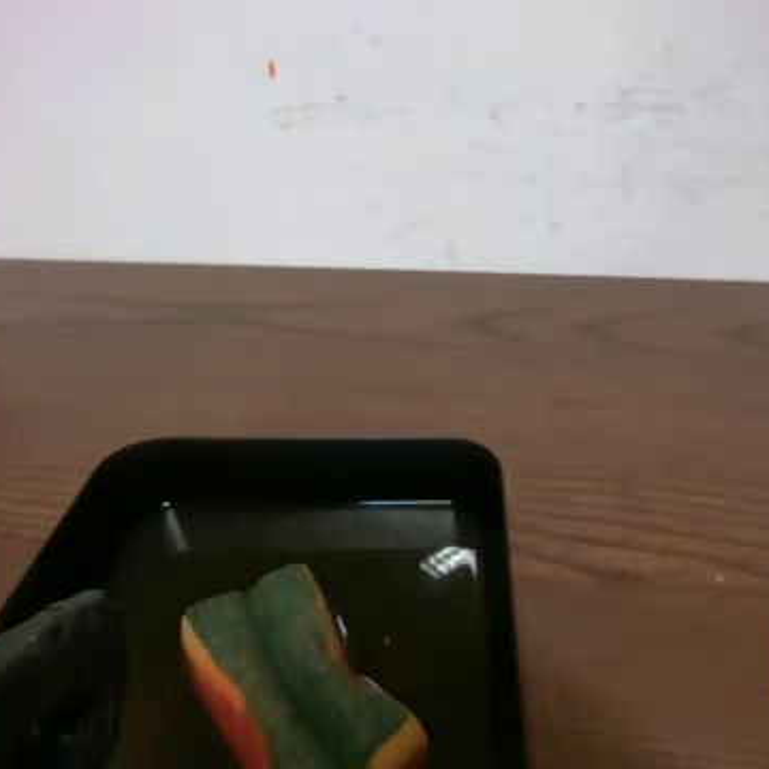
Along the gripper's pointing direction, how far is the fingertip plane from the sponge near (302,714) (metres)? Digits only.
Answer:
0.09
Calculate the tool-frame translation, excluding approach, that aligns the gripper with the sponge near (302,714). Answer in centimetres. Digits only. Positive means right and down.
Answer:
(-5, 12)
